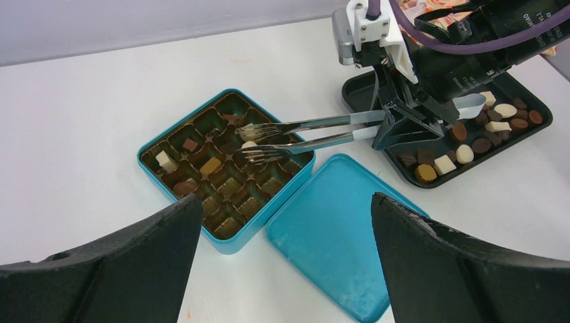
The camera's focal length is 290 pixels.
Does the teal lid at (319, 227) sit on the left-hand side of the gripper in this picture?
No
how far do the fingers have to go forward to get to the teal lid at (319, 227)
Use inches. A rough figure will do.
4 in.
